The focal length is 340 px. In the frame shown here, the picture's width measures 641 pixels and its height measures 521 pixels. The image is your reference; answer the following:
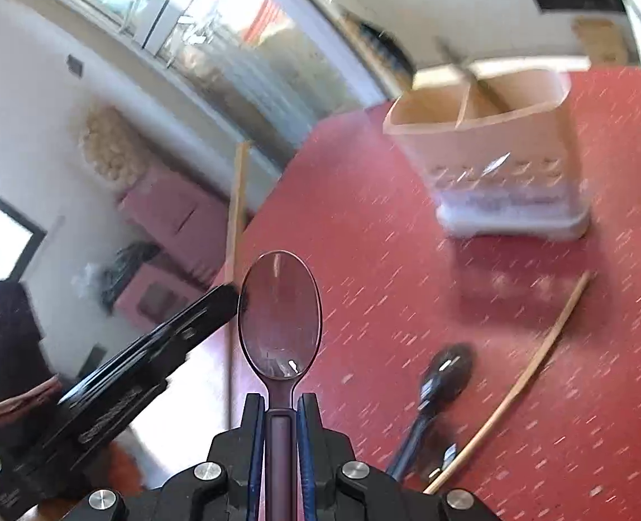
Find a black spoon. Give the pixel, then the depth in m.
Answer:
(444, 379), 0.238 m

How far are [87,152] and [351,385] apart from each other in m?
1.544

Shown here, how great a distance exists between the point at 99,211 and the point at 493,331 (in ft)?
5.672

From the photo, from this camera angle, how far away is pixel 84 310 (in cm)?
147.8

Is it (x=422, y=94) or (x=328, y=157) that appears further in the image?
(x=328, y=157)

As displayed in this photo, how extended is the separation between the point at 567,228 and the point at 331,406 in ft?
0.862

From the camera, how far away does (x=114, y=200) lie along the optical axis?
1417 millimetres

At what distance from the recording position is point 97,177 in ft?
4.259

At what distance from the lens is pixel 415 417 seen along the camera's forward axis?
236 millimetres

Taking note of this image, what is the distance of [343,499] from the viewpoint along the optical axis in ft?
0.208

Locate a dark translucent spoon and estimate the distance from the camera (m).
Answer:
(280, 312), 0.134 m

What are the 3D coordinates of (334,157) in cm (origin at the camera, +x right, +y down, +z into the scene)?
(2.8, -18.5, 59.7)

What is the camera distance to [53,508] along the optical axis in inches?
3.52

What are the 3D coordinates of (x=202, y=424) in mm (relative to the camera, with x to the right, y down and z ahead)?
(-144, 201, 371)

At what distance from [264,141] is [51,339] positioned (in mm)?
1517

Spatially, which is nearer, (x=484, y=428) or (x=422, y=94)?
(x=484, y=428)

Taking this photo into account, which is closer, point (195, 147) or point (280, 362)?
point (280, 362)

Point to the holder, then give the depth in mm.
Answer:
(493, 161), 230 mm

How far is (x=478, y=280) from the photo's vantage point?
27.9cm

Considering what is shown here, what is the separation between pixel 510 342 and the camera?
22.8 cm
